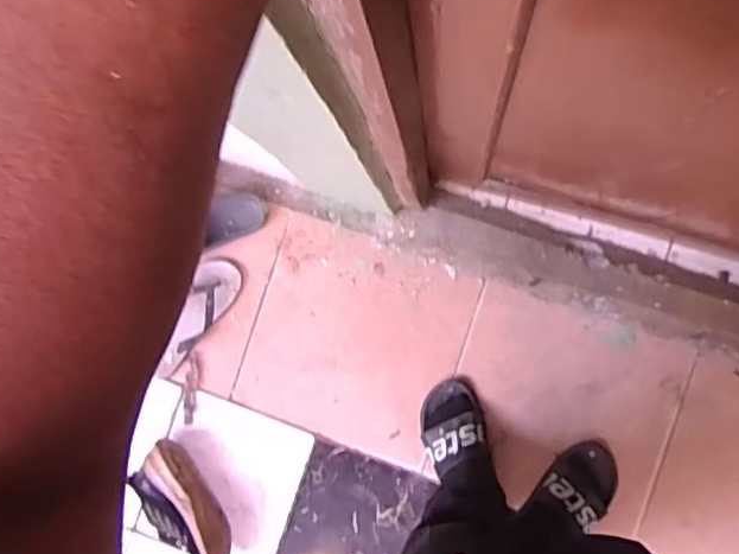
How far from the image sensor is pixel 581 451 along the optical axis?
1.280 m

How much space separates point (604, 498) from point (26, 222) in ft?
4.258

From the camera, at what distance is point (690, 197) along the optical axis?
4.538ft

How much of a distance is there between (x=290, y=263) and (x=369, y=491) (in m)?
0.484

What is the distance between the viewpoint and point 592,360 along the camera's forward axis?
1.270 meters

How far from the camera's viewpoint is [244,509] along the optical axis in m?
1.386

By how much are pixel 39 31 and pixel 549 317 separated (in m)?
1.237

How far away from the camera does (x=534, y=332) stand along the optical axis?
50.39 inches

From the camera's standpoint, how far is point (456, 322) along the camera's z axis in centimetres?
130.2

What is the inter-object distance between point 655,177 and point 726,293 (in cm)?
30.5

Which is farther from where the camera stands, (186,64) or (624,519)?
(624,519)

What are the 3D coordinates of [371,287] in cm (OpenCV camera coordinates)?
(0.5, 2.1, 132.2)

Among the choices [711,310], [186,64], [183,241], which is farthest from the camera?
[711,310]

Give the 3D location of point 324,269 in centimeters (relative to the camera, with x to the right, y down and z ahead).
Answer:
(-9.2, -1.5, 134.3)

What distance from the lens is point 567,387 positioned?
1288 millimetres

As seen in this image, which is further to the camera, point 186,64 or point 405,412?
point 405,412

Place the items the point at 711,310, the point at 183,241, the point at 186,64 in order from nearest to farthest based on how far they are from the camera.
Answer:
the point at 186,64
the point at 183,241
the point at 711,310

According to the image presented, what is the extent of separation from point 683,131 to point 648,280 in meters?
0.354

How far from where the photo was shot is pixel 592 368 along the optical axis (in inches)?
50.09

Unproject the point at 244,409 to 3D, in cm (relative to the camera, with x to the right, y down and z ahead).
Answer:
(-25.7, 27.4, 137.3)

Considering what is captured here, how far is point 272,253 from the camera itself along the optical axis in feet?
4.424

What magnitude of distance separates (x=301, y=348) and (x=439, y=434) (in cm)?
32.2

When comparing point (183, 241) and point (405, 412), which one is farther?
point (405, 412)
